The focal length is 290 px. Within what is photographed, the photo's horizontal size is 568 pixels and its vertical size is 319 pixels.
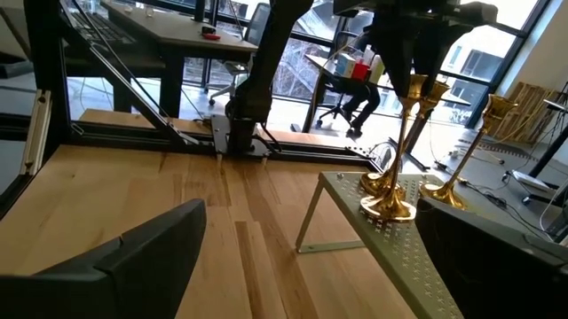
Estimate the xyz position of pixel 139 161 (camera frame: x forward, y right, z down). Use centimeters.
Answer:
(58.3, -30.6, 0.5)

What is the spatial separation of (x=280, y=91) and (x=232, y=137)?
3.140 m

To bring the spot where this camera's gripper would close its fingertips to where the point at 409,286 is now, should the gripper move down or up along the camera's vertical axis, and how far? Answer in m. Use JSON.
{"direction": "down", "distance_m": 0.100}

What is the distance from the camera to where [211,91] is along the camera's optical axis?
3.552 metres

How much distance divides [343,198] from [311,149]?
45.5 cm

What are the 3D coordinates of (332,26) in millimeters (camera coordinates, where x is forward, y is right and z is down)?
(3369, 502, -1570)

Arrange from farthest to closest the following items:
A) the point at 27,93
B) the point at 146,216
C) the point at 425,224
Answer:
the point at 27,93 → the point at 146,216 → the point at 425,224

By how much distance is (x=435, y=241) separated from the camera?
9.5cm

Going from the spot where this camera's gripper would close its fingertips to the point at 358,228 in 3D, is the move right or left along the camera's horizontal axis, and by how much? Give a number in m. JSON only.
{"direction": "right", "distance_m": 0.069}

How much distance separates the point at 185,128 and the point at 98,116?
20.2 centimetres

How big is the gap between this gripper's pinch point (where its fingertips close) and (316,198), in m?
0.320

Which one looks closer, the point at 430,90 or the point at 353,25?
the point at 430,90

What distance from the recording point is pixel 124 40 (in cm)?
101.2

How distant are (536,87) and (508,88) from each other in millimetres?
480

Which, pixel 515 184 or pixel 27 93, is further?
pixel 515 184

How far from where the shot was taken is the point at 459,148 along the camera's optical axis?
3.955 metres

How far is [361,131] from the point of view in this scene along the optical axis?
3.675 metres

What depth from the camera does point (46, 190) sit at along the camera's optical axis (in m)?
0.455

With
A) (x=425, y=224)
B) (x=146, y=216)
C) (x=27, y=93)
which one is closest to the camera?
(x=425, y=224)

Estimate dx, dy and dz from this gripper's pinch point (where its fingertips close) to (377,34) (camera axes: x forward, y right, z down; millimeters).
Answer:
(188, 81, -149)

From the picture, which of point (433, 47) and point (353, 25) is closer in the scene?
point (433, 47)

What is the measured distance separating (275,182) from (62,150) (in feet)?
1.396

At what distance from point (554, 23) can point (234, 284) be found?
232.68 inches

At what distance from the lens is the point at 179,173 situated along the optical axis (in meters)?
0.584

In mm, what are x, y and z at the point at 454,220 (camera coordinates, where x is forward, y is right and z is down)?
(86, 50, 18)

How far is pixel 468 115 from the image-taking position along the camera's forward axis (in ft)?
16.024

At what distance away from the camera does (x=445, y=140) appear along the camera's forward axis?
410.3 cm
